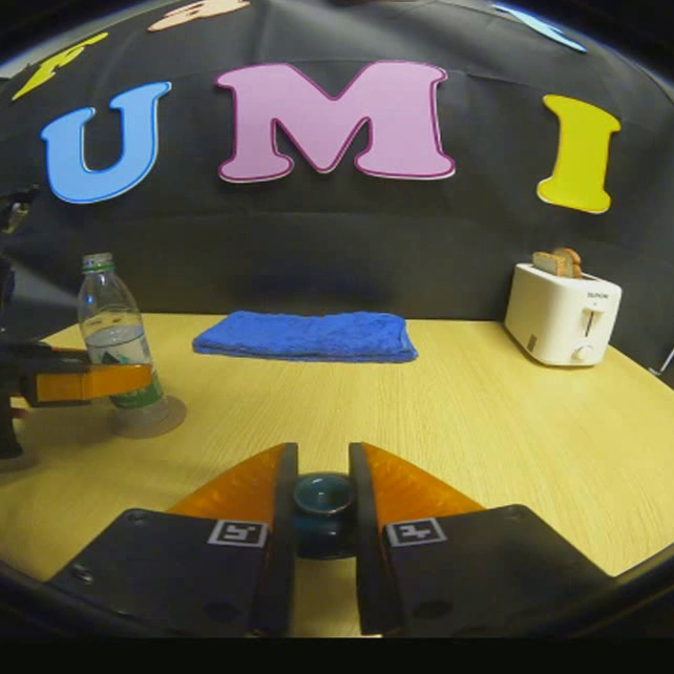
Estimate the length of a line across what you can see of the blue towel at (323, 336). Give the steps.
Real size ≈ 36.3 cm
Opposite edges: (200, 335), (407, 337)
Size in the image = √((407 − 200)² + (337 − 335)²) = 207 px
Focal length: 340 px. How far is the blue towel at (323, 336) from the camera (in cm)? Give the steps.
Distance from the camera = focal length × real size / size in the image = 340 × 36.3 / 207 = 59.6 cm
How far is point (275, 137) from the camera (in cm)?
48.0
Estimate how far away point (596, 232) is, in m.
0.501
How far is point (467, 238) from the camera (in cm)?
56.5
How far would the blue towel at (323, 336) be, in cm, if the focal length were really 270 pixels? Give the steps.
Distance from the camera = focal length × real size / size in the image = 270 × 36.3 / 207 = 47.3 cm
